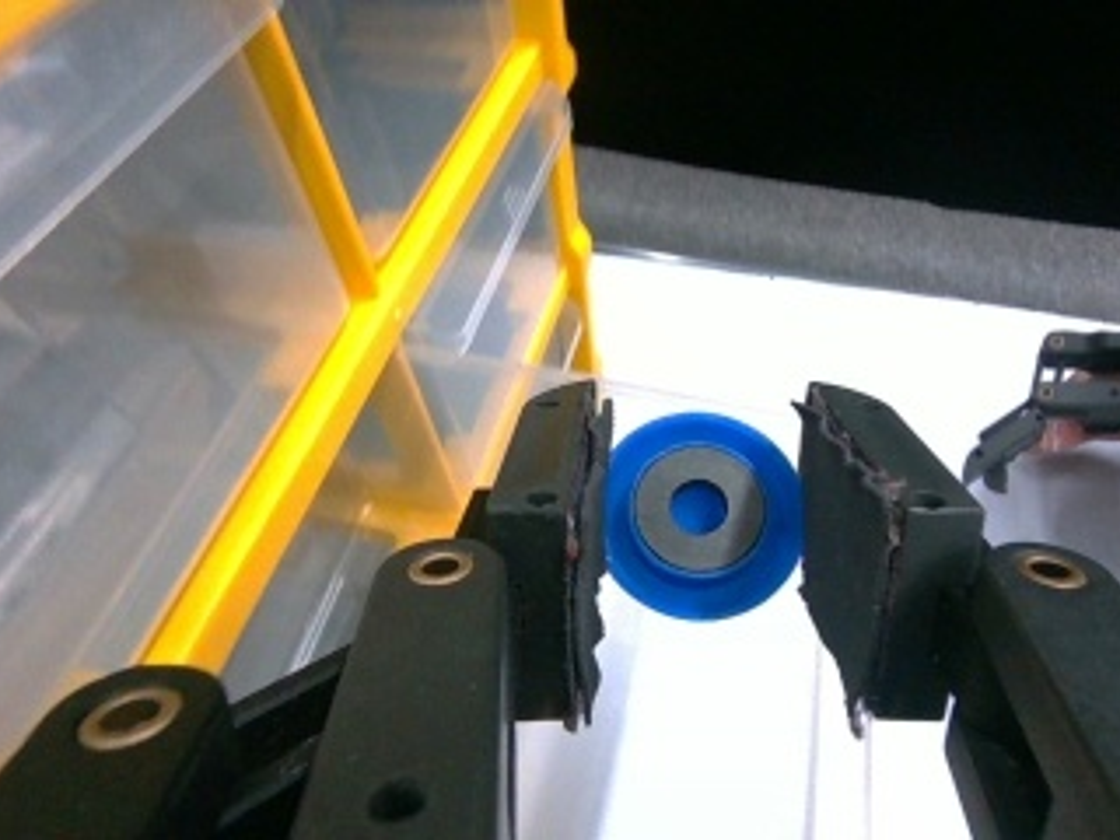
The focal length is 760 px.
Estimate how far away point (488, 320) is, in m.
0.246
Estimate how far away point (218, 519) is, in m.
0.142
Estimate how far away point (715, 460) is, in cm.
8.9
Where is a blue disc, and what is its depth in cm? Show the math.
Location: (715, 593)
Edges: (610, 516), (799, 516)
Size in pixels = 799 − 610 = 189 px
Actual size ≈ 2.2 cm
Distance = focal length × actual size / size in pixels = 760 × 2.2 / 189 = 8.8 cm
